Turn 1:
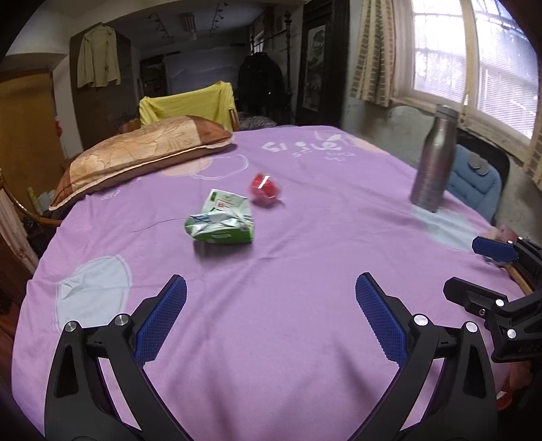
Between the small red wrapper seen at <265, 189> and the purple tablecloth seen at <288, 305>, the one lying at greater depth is the small red wrapper.
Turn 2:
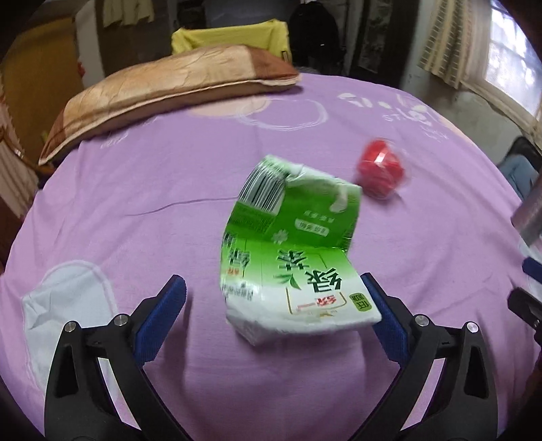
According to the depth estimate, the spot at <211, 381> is nine centimetres from the camera.
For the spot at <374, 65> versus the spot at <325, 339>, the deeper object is the spot at <374, 65>.
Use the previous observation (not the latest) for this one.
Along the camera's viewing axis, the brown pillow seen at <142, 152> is forty-six centimetres out.
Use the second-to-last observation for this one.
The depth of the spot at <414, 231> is twenty-nine centimetres.
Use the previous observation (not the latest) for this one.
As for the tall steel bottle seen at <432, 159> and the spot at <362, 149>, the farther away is the spot at <362, 149>.
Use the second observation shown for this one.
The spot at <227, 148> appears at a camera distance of twenty-three centimetres.
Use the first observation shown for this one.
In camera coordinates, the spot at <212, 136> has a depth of fifty-five centimetres.
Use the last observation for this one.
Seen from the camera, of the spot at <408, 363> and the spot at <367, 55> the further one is the spot at <367, 55>.
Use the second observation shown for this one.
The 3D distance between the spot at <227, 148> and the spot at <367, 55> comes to one hundred ninety-two centimetres.
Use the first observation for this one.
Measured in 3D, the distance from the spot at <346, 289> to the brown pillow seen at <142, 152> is fifty-six centimetres.
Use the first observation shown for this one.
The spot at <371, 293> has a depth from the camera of nine centimetres.
